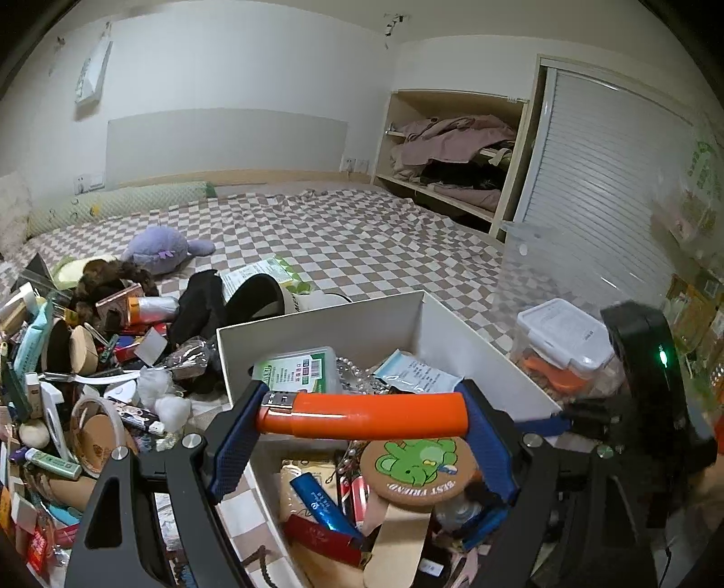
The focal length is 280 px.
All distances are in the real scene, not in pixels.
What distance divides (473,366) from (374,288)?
0.316 m

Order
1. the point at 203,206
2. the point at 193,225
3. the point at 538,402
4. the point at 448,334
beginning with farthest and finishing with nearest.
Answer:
the point at 203,206 → the point at 193,225 → the point at 448,334 → the point at 538,402

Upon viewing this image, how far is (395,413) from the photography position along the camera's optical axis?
9.6cm

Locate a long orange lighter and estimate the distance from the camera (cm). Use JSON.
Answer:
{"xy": [362, 416], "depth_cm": 9.5}

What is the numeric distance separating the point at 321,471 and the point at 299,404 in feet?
0.525

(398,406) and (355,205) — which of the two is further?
(355,205)

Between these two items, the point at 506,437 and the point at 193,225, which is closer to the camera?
the point at 506,437

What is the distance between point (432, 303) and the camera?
0.346m

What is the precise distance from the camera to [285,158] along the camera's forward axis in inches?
44.77

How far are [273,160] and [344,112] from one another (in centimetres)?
43.5

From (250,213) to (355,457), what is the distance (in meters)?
0.851

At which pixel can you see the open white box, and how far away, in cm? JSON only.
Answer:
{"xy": [326, 326], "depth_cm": 30.2}

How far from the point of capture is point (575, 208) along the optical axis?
26.86 inches

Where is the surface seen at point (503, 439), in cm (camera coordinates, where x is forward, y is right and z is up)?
(7.1, 4.5, -4.0)

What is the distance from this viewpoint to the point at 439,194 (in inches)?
46.18

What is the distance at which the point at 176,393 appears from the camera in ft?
0.775

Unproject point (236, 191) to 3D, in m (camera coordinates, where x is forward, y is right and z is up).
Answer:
(1.024, -0.520, 0.507)

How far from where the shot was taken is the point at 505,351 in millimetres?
459

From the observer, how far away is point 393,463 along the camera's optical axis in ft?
0.653
